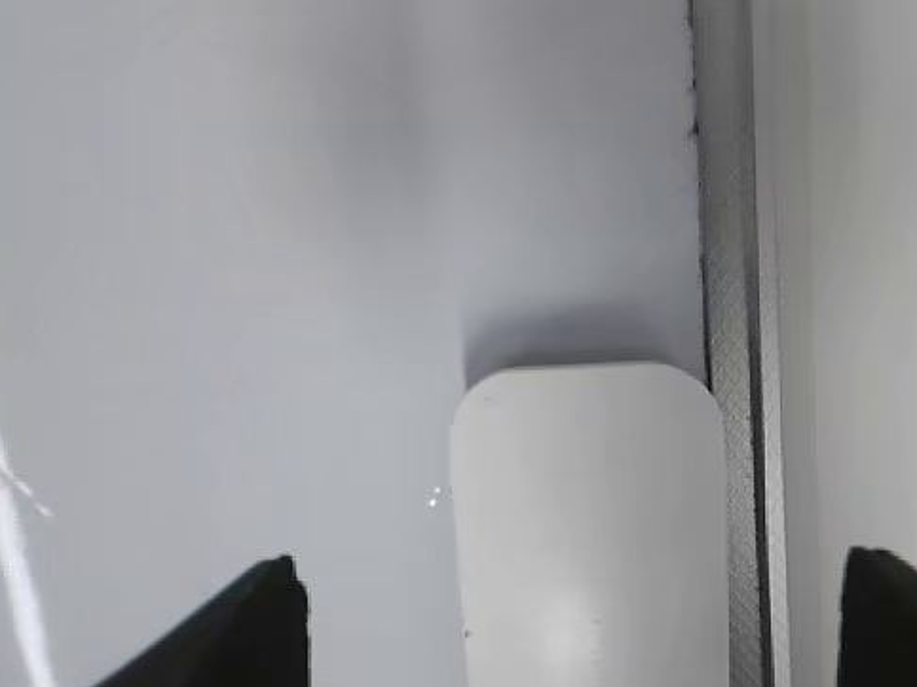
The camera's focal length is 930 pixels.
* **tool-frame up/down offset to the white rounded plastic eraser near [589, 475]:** down by 27 mm
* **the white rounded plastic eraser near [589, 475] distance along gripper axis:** 90 mm
